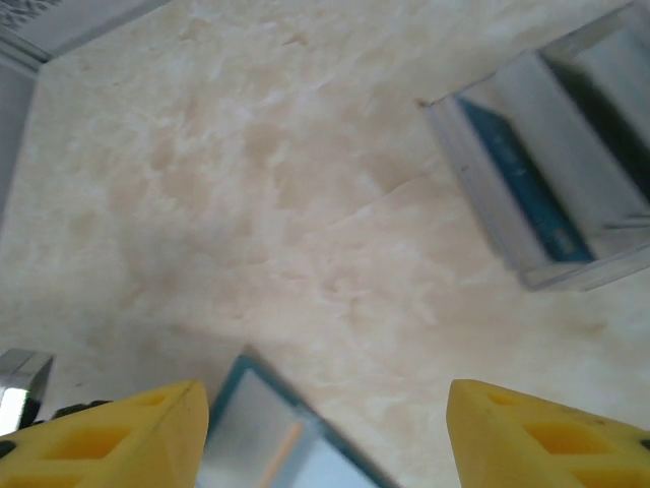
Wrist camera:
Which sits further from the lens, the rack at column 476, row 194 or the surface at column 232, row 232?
the surface at column 232, row 232
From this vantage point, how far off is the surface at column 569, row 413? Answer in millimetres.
72 millimetres
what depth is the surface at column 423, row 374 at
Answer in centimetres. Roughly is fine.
24 centimetres
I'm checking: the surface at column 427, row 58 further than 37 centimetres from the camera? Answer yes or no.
no
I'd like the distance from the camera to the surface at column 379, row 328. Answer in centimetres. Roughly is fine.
26 centimetres
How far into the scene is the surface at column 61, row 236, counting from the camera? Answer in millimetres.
487 millimetres
